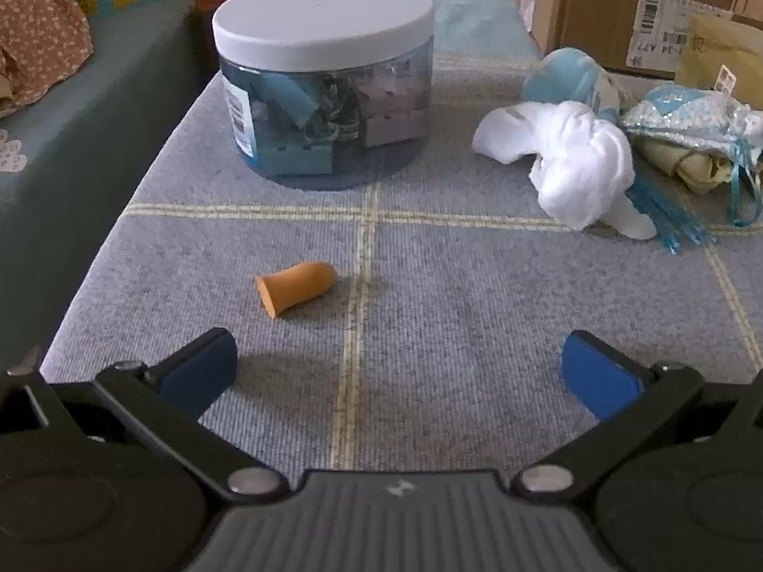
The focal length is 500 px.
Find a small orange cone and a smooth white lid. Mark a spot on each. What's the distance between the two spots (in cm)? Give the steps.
Small orange cone: at (303, 281), depth ≈ 16.3 cm
Smooth white lid: at (318, 22), depth ≈ 18.3 cm
Offset in the image plane ≈ 9.8 cm
Depth offset = 18.3 - 16.3 = 2.0 cm
Total distance = √(offset in the image plane² + depth offset²) = √(9.8² + 2.0²) = 10.0 cm
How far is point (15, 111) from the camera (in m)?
0.445
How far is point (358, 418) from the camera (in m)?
0.137
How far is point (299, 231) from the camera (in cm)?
19.6
